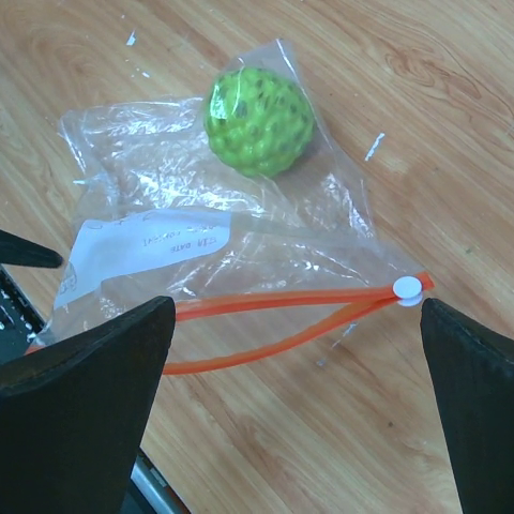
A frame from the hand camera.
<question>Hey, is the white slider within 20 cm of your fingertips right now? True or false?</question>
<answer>true</answer>
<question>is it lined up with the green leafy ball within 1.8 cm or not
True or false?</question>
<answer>false</answer>
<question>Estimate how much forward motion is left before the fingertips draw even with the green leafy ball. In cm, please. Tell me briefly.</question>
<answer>Close to 16.2 cm.</answer>
